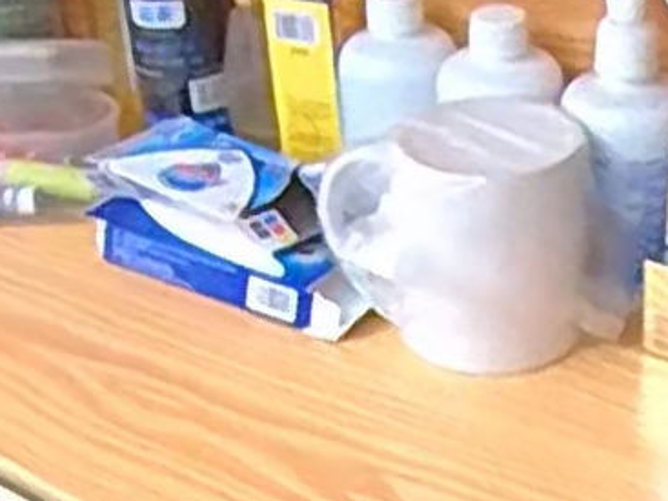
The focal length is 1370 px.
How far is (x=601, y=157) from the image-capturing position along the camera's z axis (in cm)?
58.2

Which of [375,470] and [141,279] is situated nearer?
[375,470]

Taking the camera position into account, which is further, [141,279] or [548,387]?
[141,279]

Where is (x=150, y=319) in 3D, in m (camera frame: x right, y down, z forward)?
(-0.087, 0.033, 0.656)

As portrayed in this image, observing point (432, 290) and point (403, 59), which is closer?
point (432, 290)

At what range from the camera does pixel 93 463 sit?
22.14 inches

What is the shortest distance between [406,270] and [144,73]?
0.260 metres

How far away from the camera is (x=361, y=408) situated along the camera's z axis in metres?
0.577

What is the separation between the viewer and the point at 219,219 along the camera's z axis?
635 millimetres

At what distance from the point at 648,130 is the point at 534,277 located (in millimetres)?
81

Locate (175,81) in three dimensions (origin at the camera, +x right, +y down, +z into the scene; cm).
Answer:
(-8.7, -9.3, 75.9)

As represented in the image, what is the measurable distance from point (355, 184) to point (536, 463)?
0.145 metres

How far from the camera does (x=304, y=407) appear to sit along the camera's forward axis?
0.579 m

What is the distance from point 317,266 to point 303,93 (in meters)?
0.101

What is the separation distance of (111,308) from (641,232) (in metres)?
0.254

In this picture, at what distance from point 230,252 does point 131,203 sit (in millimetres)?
88

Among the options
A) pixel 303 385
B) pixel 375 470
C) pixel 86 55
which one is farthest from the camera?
pixel 86 55

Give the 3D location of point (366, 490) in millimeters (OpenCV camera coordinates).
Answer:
(13, 92, 529)

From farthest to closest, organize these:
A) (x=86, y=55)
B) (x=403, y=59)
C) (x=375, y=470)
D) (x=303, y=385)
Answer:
(x=86, y=55) → (x=403, y=59) → (x=303, y=385) → (x=375, y=470)

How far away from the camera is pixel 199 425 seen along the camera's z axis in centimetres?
57.7

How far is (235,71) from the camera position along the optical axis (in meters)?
0.747

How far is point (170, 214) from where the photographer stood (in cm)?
67.1

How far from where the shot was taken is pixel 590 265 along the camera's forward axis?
598 mm
